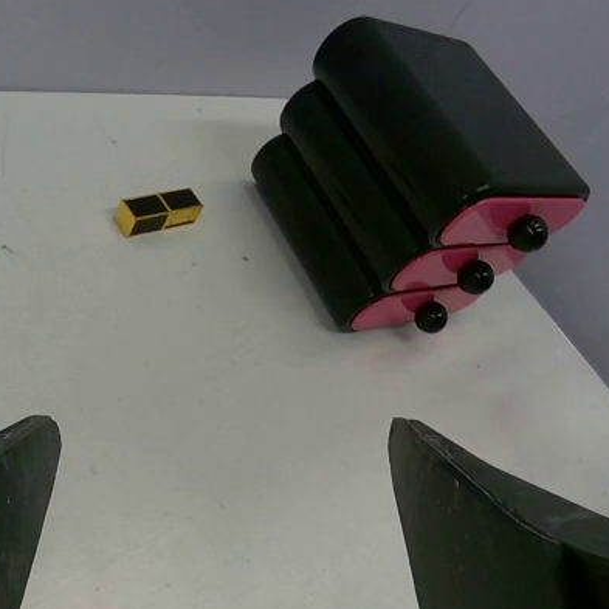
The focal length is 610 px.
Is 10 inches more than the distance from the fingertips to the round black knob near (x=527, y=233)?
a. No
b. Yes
a

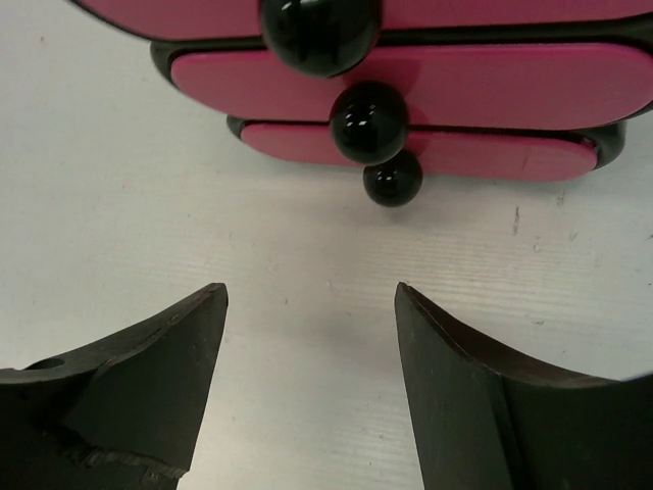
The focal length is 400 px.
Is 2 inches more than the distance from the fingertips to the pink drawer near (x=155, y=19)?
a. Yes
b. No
b

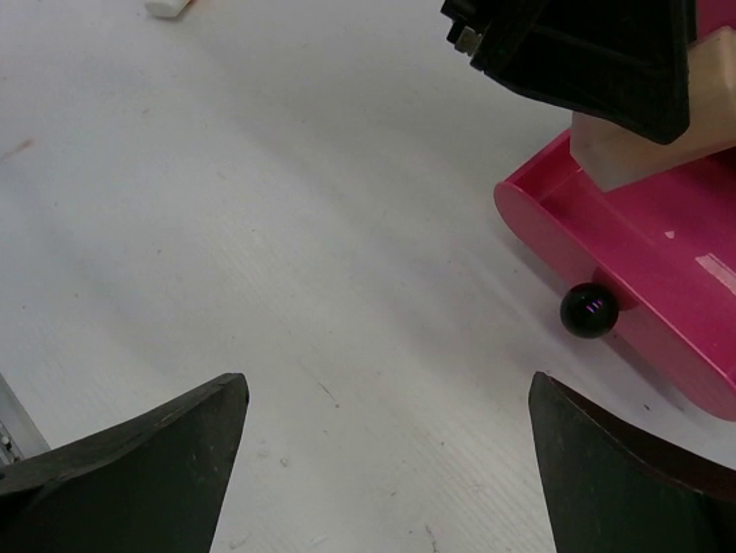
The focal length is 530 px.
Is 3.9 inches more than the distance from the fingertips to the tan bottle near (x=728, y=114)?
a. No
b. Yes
a

